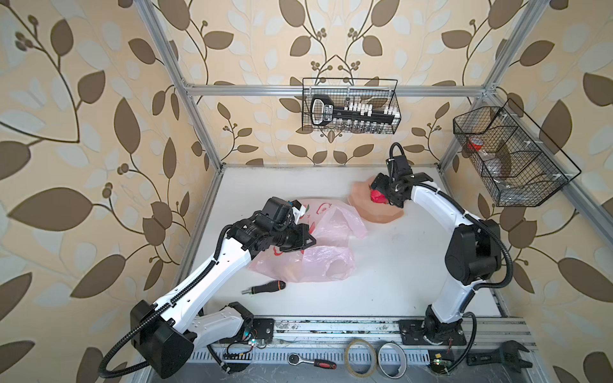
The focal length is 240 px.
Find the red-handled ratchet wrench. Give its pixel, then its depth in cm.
(293, 359), 69.4 cm
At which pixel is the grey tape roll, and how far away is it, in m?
(403, 356), 0.717 m
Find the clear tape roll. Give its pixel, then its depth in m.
(373, 352), 0.684 m
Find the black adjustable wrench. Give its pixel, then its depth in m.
(506, 354), 0.707 m
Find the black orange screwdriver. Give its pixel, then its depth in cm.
(272, 286), 82.0 cm
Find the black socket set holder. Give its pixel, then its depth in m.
(323, 111), 0.855 m
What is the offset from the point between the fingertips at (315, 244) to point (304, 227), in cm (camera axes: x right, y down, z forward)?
-3.1, -6.6, -8.2
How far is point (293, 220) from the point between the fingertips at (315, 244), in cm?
13.7
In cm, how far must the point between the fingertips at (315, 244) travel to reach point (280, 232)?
16.2
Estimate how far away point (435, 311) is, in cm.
64.9
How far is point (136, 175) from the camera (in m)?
0.72
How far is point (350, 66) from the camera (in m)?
0.88
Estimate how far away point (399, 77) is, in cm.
90.7
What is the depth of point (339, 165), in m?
1.26
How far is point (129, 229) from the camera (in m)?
0.69
